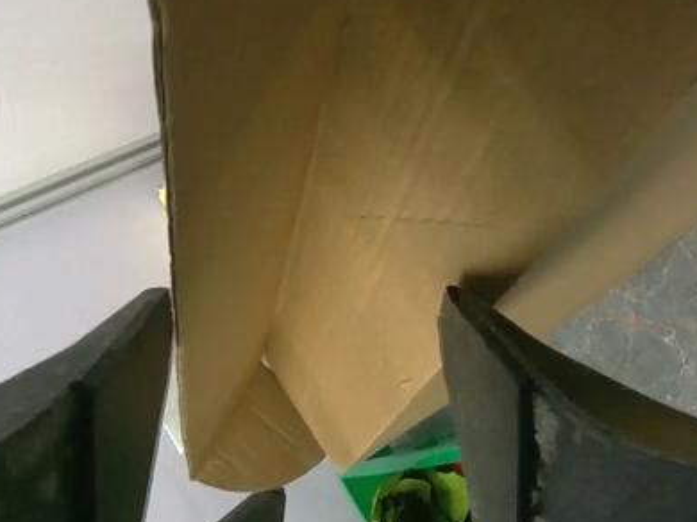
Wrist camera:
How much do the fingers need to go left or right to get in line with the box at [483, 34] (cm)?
Roughly 2.9 centimetres right for the box at [483, 34].
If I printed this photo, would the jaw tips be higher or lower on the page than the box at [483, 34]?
The jaw tips are lower in the photo.
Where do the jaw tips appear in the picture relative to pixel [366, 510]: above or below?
The jaw tips appear above pixel [366, 510] in the picture.
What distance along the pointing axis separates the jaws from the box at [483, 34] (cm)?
Roughly 1.1 centimetres ahead of the tips.
